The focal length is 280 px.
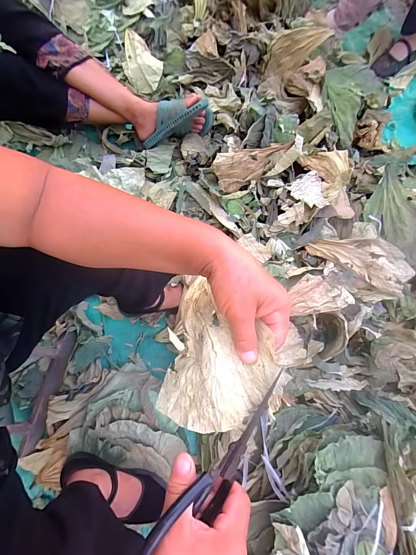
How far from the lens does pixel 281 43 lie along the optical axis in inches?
31.65

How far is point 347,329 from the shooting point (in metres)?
0.602

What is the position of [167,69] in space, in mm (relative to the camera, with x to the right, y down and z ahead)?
(-135, -690, 931)

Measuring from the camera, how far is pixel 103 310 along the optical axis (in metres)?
0.702

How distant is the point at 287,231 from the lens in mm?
739

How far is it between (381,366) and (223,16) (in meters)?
1.168

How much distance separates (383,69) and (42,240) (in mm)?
1338

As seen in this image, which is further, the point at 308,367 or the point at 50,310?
the point at 308,367

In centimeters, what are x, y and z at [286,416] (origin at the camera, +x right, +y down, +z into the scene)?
(15.3, 27.3, 55.1)

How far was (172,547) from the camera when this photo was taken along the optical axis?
21.0 cm

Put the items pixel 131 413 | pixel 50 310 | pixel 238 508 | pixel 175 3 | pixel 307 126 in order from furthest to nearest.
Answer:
pixel 175 3 > pixel 307 126 > pixel 131 413 > pixel 50 310 > pixel 238 508

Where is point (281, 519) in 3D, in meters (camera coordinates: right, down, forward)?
(0.117, 0.384, 0.447)

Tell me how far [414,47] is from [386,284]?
3.421ft

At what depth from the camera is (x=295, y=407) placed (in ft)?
1.889

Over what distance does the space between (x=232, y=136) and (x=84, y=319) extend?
63.5 cm

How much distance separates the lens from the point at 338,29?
100.0 cm

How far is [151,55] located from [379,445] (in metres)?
1.220

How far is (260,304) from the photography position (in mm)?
255

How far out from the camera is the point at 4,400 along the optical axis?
0.258m

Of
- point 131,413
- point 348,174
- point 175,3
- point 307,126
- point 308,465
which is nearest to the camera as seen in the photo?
point 308,465

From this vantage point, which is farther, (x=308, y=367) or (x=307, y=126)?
(x=307, y=126)

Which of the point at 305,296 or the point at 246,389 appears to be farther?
the point at 305,296

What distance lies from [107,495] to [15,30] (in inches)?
39.37
